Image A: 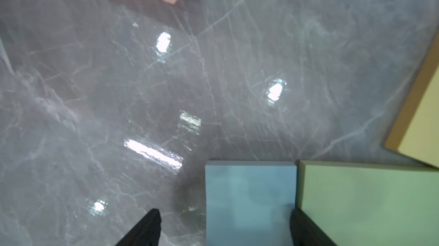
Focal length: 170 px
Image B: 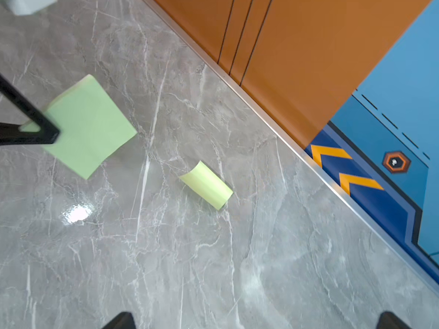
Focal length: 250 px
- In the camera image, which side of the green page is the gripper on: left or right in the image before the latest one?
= left
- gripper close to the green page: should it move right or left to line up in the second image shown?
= left
